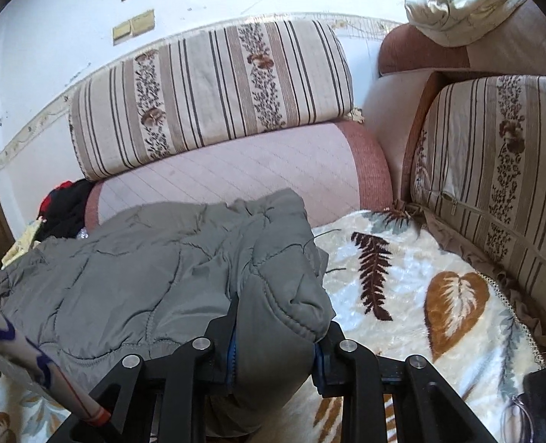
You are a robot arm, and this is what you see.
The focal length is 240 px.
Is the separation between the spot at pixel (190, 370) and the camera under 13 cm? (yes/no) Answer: yes
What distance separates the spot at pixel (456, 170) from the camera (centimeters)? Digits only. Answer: 33.1
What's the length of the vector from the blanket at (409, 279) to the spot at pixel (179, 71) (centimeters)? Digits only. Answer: 63.5
